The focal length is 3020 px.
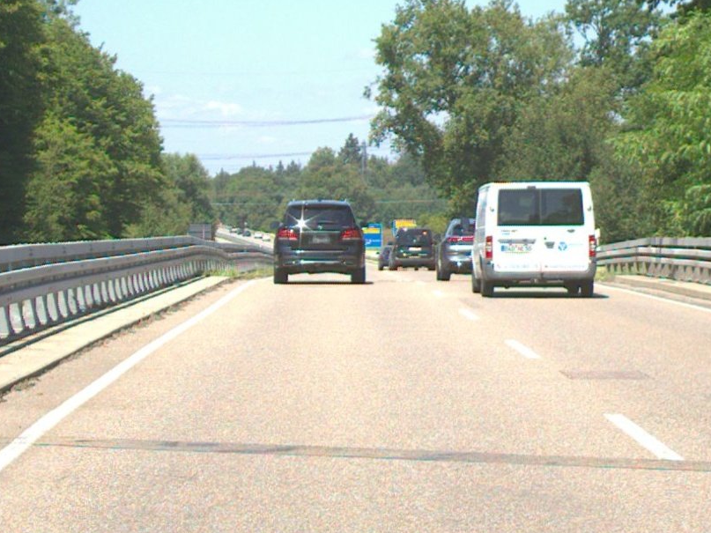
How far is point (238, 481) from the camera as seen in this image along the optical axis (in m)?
14.8

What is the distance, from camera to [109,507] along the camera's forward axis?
45.0ft

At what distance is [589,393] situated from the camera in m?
21.0

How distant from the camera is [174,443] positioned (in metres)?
16.9

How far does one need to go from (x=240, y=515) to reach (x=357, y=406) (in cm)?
615

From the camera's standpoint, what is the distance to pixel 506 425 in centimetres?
1787

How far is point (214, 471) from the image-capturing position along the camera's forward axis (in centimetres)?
1532

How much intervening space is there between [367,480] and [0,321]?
14002 millimetres

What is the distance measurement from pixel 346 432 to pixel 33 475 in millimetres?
2762

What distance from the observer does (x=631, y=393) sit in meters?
21.0

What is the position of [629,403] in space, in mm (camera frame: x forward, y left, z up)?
(19850, -1803, -896)

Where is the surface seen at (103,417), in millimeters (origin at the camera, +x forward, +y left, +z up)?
(18535, 1544, -917)

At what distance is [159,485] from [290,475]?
2.43 feet

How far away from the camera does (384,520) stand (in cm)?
1322

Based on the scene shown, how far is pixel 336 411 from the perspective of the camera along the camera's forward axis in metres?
19.2

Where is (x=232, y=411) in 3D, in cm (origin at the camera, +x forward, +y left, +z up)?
(1922, 79, -92)
